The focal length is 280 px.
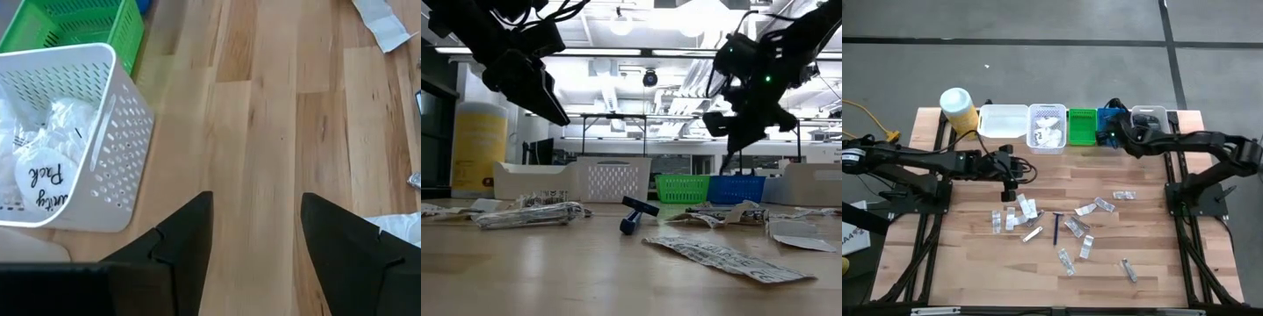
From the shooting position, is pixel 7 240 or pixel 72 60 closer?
pixel 7 240

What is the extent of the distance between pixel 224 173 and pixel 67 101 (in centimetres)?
16.9

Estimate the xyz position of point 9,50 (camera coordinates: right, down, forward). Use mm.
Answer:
(-228, -122, 340)

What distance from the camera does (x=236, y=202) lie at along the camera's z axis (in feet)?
0.78

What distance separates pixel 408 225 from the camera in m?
0.19

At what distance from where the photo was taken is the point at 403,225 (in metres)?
0.19

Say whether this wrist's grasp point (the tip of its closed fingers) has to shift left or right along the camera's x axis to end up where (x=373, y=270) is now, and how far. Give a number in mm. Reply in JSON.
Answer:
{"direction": "right", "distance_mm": 17}

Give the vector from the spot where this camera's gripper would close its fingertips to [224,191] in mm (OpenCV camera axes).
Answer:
(-7, 8, 136)

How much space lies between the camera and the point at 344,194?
211 millimetres

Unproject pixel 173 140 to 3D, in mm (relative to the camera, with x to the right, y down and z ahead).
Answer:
(-36, -18, 283)

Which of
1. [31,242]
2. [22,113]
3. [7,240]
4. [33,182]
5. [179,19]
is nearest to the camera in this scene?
[7,240]

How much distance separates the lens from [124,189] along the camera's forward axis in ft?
0.80

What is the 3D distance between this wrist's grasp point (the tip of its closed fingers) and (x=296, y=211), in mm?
122

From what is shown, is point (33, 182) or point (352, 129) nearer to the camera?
point (352, 129)

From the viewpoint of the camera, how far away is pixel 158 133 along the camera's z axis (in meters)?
0.29

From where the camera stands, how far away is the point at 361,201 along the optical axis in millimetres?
205

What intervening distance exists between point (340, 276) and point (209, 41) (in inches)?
11.80

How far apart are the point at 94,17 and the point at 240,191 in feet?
0.97

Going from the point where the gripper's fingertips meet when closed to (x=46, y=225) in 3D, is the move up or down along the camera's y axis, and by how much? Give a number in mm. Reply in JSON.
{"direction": "down", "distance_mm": 22}

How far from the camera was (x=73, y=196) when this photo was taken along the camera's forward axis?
0.607ft

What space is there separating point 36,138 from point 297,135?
22.4cm

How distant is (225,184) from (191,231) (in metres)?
0.17

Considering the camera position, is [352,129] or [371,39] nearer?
[352,129]

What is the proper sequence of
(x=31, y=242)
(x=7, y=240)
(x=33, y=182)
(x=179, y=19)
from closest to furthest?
(x=7, y=240), (x=31, y=242), (x=33, y=182), (x=179, y=19)

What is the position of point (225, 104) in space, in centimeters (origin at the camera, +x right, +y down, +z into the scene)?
(1.6, -5.2, 28.1)

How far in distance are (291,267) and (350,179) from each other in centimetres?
8.2

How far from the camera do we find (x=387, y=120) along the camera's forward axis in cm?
22.4
